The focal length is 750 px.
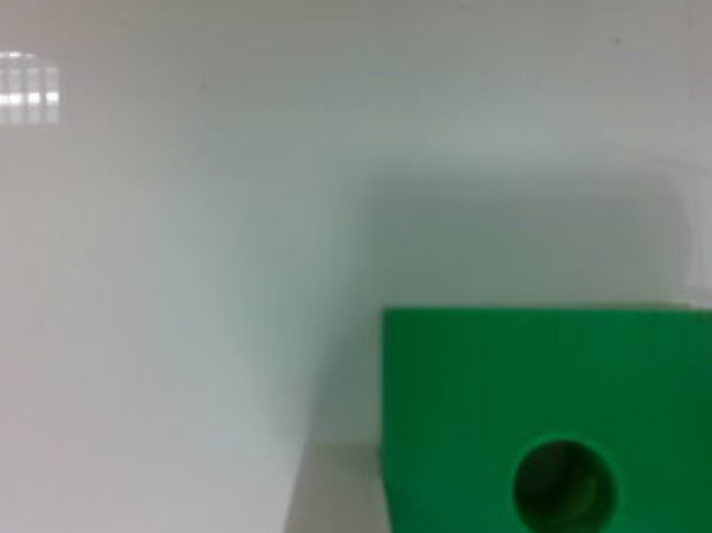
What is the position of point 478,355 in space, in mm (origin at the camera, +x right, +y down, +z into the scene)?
(20, 15, 123)

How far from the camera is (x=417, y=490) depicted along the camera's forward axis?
0.399 feet

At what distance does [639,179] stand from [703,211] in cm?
1.4

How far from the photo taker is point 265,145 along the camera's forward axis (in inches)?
6.00

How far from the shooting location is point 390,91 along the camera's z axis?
0.152 meters

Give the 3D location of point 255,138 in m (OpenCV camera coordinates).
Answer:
(-0.020, -0.026, 0.152)

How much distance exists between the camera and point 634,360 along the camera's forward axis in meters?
0.122

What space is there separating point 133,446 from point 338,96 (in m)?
0.082

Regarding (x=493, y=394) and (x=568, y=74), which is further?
(x=568, y=74)

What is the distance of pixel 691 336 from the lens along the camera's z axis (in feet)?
0.400

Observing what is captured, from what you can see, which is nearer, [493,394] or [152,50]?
[493,394]

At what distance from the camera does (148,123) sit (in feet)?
0.501

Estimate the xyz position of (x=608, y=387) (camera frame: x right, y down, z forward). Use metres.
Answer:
(0.041, 0.020, 0.122)

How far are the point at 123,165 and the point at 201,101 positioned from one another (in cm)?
2.0

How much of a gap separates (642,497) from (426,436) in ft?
0.118

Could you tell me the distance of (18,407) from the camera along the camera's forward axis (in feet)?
0.499

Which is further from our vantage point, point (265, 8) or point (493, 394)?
point (265, 8)

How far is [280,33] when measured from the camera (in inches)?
6.01

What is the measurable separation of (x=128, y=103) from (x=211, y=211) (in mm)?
27

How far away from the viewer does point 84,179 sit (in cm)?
15.3
